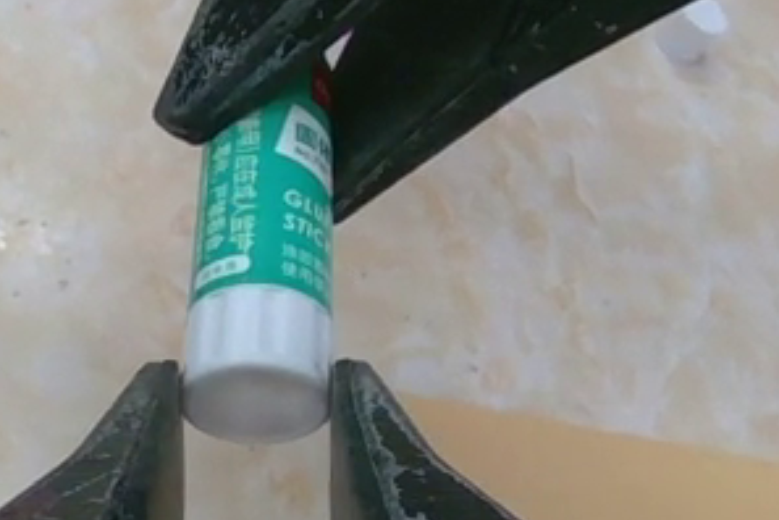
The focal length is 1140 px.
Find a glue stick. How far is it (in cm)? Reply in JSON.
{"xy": [255, 337], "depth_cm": 13.7}
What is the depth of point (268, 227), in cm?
14.8
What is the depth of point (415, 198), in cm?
38.4
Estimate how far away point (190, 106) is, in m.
0.161
